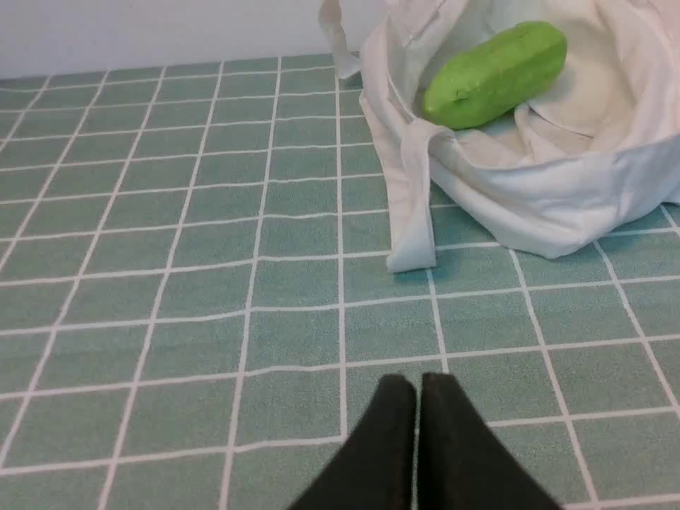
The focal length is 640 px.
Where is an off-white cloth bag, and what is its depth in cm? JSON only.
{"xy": [535, 179], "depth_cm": 31.8}
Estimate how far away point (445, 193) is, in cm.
39.7
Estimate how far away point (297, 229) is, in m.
0.376
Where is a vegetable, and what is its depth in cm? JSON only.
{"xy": [506, 69], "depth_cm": 42.2}
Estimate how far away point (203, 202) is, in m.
0.398
